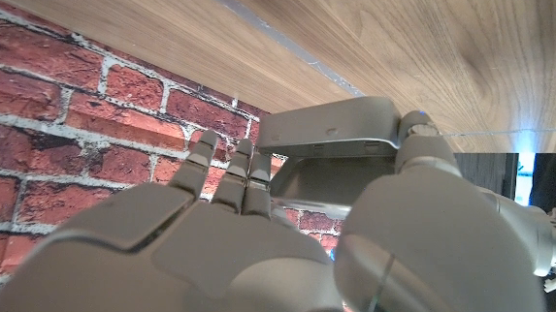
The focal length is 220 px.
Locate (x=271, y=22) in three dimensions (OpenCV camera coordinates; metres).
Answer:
(-0.007, -0.145, 0.263)

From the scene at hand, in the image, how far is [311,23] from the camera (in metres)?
0.252

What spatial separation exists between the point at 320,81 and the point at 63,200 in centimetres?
45.6

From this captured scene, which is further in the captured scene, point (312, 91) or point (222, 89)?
point (222, 89)

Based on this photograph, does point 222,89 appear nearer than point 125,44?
No

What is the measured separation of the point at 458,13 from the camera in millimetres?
203

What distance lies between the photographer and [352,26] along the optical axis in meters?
0.245

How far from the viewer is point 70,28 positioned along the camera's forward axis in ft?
1.167

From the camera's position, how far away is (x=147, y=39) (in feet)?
1.134

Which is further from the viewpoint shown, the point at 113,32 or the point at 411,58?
the point at 113,32

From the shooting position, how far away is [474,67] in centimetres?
27.3

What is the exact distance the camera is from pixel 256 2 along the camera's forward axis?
237mm

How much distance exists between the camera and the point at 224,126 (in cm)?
52.2

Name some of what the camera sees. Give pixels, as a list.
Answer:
- silver hinged tin (333, 144)

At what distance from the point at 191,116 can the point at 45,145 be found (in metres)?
0.224

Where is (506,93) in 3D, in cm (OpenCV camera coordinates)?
(34.3, -8.7, 31.5)

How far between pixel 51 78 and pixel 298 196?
0.437 metres

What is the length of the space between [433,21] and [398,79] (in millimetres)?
117
